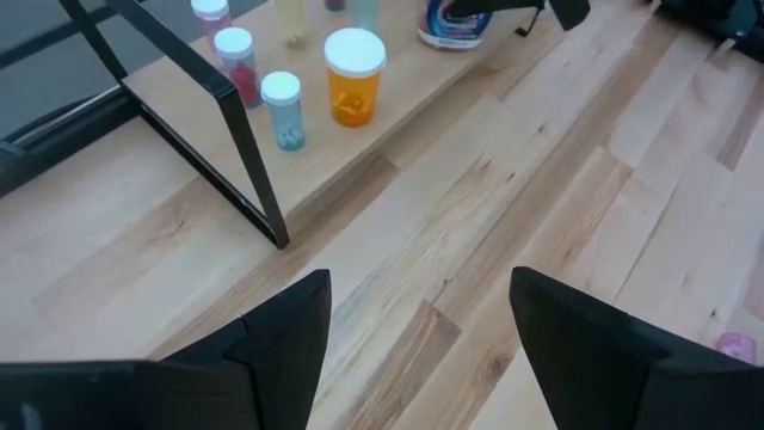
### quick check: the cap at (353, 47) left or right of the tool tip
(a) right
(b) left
b

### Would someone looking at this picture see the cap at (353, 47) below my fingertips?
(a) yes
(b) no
b

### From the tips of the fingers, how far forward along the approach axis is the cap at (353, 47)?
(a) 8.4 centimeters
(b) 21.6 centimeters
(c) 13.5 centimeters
b

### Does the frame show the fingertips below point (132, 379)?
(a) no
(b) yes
a

